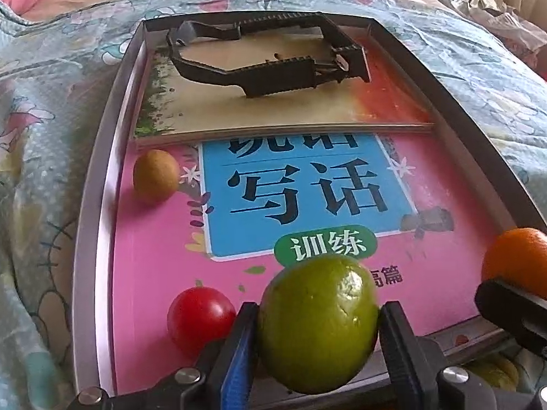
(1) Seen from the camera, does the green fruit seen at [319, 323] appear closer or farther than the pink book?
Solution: Closer
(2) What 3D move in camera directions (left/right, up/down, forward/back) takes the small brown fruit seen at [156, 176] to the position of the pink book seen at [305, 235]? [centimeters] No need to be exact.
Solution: Right by 7 cm; down by 3 cm; forward by 2 cm
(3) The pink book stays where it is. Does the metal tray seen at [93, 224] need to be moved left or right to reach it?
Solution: Right
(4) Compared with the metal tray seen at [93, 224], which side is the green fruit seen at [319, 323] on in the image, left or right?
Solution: Right
